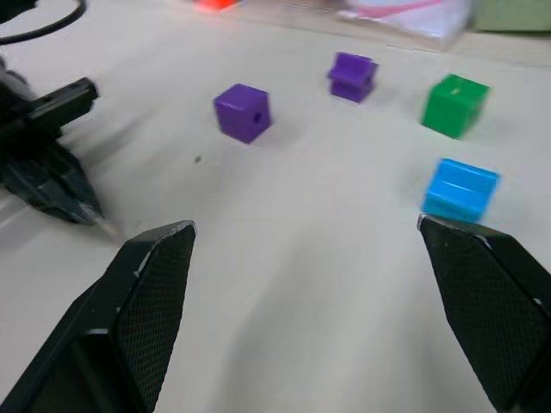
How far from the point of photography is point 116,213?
0.208 meters

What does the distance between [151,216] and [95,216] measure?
0.103ft

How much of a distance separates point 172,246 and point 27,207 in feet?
0.634

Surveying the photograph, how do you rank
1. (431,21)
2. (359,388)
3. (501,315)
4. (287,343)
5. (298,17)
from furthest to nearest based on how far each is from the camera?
(298,17), (431,21), (287,343), (359,388), (501,315)

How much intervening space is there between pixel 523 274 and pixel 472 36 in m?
0.342

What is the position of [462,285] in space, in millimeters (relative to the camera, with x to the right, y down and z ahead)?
(45, 19, 79)

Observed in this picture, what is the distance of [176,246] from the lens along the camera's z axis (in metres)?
0.086

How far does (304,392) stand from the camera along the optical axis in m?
0.133

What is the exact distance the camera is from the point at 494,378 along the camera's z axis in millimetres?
69

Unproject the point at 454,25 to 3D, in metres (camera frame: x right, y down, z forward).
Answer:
(0.173, -0.172, 0.322)

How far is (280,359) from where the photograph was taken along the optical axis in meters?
0.144

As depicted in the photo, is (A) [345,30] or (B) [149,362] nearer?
(B) [149,362]

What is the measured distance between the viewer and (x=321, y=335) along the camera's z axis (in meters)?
0.147

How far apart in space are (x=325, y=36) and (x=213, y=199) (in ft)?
0.796

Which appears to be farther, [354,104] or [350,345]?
[354,104]

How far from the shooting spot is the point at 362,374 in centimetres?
12.8

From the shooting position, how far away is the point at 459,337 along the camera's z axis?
8.2 centimetres

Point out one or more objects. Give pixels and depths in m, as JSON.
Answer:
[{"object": "dark green cube", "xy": [454, 104], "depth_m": 0.213}, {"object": "bright blue cube", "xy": [461, 189], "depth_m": 0.167}]
